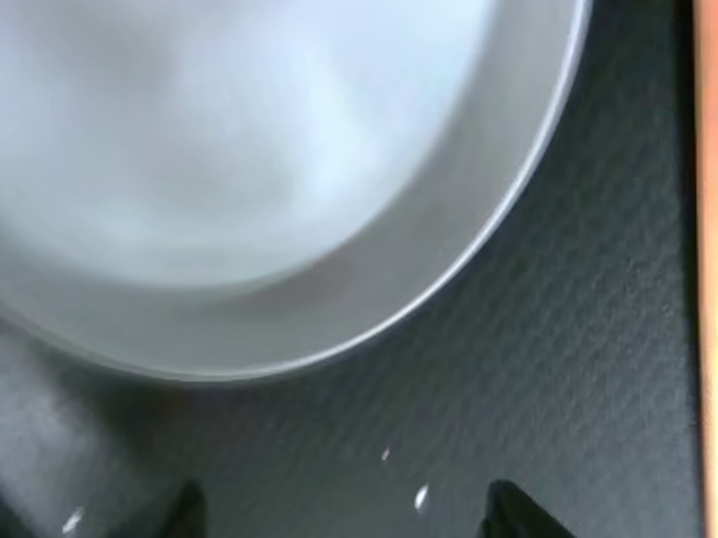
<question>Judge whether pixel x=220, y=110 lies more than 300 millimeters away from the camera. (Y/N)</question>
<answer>N</answer>
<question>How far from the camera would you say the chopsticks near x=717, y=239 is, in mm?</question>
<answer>144 millimeters</answer>
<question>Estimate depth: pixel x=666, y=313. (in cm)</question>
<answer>15.4 centimeters</answer>
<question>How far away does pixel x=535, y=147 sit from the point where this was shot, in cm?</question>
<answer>12.9 centimeters</answer>
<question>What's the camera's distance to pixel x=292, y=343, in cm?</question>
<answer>16.2 centimeters</answer>
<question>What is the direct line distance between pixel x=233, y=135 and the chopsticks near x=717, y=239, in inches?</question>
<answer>4.7 inches</answer>
